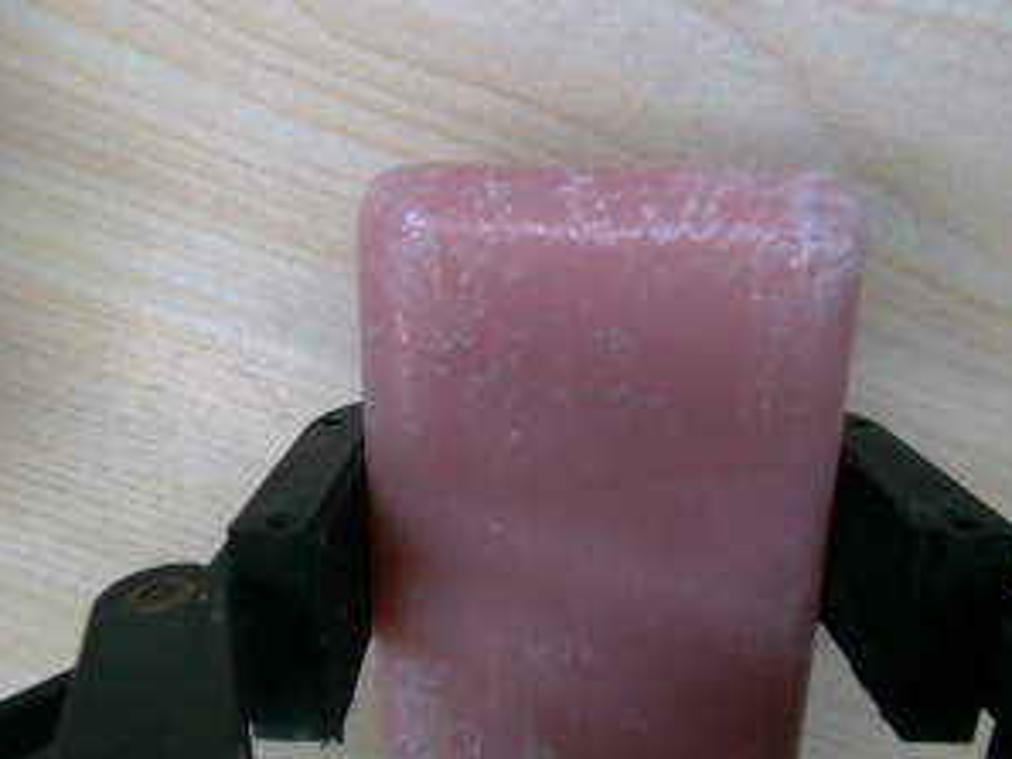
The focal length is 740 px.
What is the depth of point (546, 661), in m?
0.083
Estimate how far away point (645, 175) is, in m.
0.072
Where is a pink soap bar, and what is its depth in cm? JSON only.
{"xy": [608, 308], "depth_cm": 7.2}
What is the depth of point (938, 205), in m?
0.104
